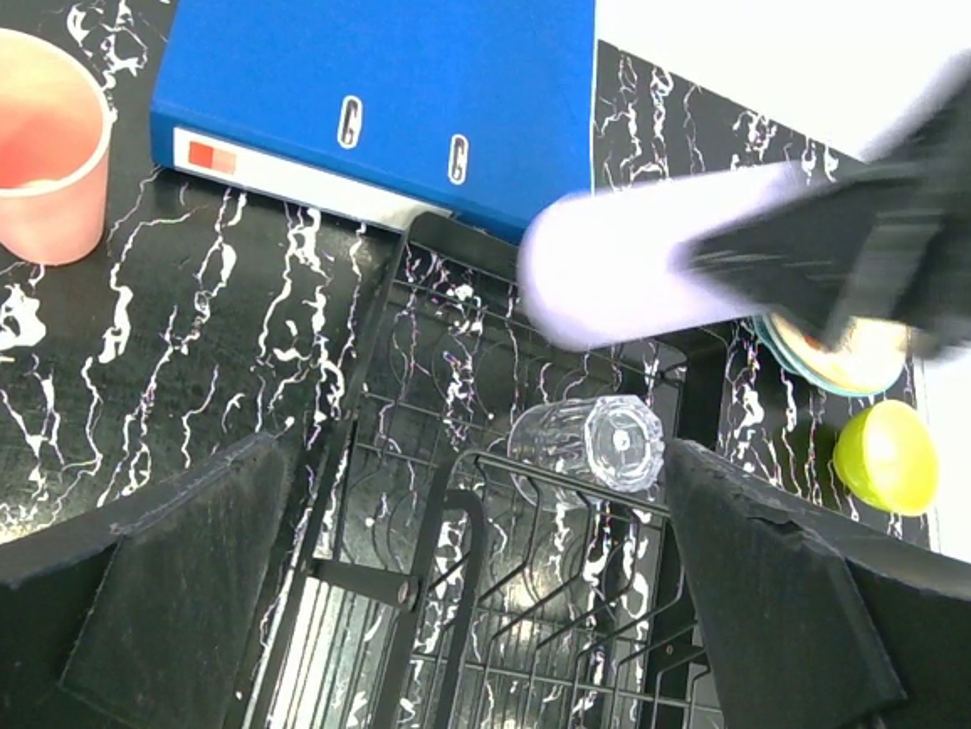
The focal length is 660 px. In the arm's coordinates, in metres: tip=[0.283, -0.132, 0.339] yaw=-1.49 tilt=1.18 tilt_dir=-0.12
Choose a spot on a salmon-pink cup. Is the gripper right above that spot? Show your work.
Salmon-pink cup: at (29, 120)
Going straight down, the gripper lands at: (273, 513)
Offset right in the picture: about -0.163 m
Offset up in the picture: about 0.211 m
Picture right, in the arm's axes = (cos(yaw), sin(yaw)) = (cos(-1.49), sin(-1.49)) = (0.081, -0.997)
Picture up, in the arm's axes = (-sin(yaw), cos(yaw)) = (0.997, 0.081)
Move = offset right * picture right + offset up * picture up = -0.163 * (0.081, -0.997) + 0.211 * (0.997, 0.081) = (0.197, 0.180) m
New position = tip + move = (0.283, -0.132) + (0.197, 0.180) = (0.480, 0.048) m
Distance to move = sqrt(0.197^2 + 0.180^2) = 0.267 m
Lined up (within 0.02 m)? 0.267 >= 0.02, so no
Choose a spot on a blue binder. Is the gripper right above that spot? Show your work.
Blue binder: at (368, 89)
Going straight down, the gripper lands at: (273, 513)
Offset right in the picture: about 0.027 m
Offset up in the picture: about 0.284 m
Picture right, in the arm's axes = (cos(yaw), sin(yaw)) = (cos(-1.49), sin(-1.49)) = (0.081, -0.997)
Picture up, in the arm's axes = (-sin(yaw), cos(yaw)) = (0.997, 0.081)
Move = offset right * picture right + offset up * picture up = 0.027 * (0.081, -0.997) + 0.284 * (0.997, 0.081) = (0.285, -0.004) m
New position = tip + move = (0.283, -0.132) + (0.285, -0.004) = (0.568, -0.136) m
Distance to move = sqrt(0.285^2 + (-0.004)^2) = 0.285 m
Lined up (within 0.02 m)? 0.285 >= 0.02, so no
